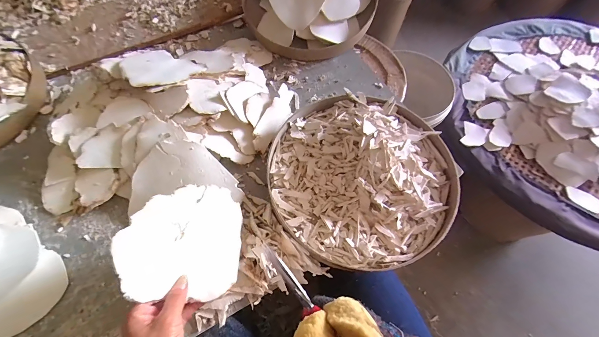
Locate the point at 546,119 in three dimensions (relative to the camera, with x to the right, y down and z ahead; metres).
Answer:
(0.671, -0.133, 0.710)

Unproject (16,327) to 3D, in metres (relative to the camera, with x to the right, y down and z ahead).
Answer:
(-0.382, 0.214, 0.353)

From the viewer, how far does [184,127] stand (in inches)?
17.43

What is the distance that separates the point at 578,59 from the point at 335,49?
0.827m

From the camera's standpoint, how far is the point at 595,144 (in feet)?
2.133

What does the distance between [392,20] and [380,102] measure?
0.977 m

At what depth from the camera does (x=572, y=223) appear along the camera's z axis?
0.639 m

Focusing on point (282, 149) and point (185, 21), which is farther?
point (185, 21)

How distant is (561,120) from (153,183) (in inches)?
38.44

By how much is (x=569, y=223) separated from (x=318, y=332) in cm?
75.1

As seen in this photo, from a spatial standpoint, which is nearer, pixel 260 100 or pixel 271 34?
pixel 260 100

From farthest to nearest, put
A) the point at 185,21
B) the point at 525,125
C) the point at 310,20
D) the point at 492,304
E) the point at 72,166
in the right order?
1. the point at 492,304
2. the point at 525,125
3. the point at 185,21
4. the point at 310,20
5. the point at 72,166

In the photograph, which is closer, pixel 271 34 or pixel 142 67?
pixel 142 67

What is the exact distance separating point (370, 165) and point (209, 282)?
28.0 cm

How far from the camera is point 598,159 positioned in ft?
2.090

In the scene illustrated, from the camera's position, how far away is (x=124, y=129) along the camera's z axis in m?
0.432

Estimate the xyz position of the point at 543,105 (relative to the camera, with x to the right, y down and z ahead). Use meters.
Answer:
(0.675, -0.174, 0.723)

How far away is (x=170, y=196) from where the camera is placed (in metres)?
0.341

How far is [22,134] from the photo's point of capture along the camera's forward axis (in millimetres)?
485

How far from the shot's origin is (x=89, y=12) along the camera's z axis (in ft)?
2.018

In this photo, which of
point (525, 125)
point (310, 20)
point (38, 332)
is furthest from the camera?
point (525, 125)

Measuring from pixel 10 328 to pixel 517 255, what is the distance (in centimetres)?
124.5

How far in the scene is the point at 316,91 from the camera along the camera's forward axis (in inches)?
21.71
